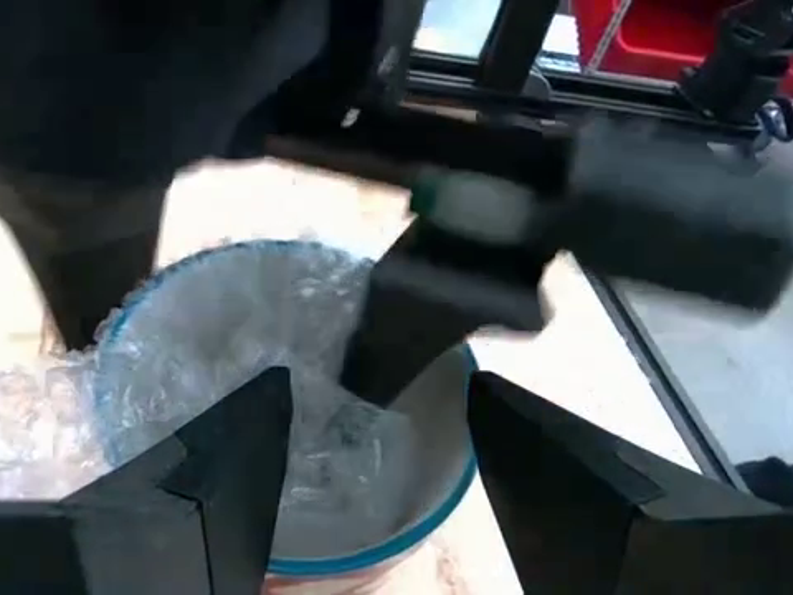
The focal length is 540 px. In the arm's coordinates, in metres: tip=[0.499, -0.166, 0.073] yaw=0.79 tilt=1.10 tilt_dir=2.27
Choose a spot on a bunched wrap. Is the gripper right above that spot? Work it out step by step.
Bunched wrap: at (316, 397)
Where the gripper would land: (384, 396)
Offset right in the image ≈ -0.013 m
Offset up in the image ≈ 0.003 m
Image right, in the arm's axes = (cos(yaw), sin(yaw)) = (cos(0.79), sin(0.79)) = (0.704, 0.710)
Image up, in the arm's axes = (-sin(yaw), cos(yaw)) = (-0.710, 0.704)
Move = offset right × image right + offset up × image up = -0.013 × (0.704, 0.710) + 0.003 × (-0.710, 0.704) = (-0.011, -0.007) m
Goal = tip + move = (0.499, -0.166) + (-0.011, -0.007) = (0.488, -0.173) m
Length of the move = √((-0.011)² + (-0.007)²) = 0.013 m
Lined up (within 0.02 m)? 0.013 < 0.02, so yes
